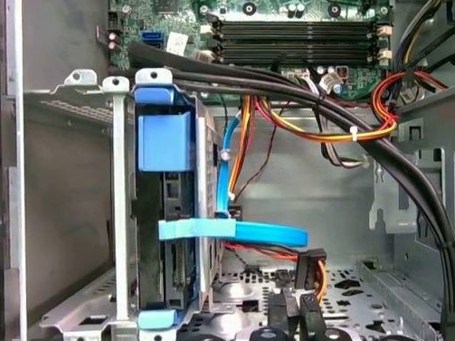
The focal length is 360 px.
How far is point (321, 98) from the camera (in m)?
0.249
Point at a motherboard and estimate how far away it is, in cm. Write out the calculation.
Position in the image: (241, 5)
Endpoints: (109, 22), (388, 22)
Size in pixels = 388 - 109 = 279 px
True size ≈ 24.0 cm
Distance = focal length × true size / size in pixels = 360 × 24.0 / 279 = 31.0 cm
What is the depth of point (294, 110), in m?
0.326
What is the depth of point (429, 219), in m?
0.202
